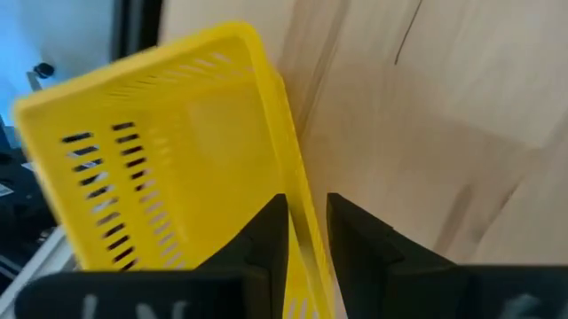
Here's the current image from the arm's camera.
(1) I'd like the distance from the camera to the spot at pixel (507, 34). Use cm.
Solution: roughly 11.1 cm
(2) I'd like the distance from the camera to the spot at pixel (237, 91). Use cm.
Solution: roughly 14.6 cm
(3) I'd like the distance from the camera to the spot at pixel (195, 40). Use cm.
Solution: roughly 8.6 cm
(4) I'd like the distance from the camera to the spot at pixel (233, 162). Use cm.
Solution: roughly 16.1 cm
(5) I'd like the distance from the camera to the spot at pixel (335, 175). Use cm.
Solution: roughly 15.2 cm
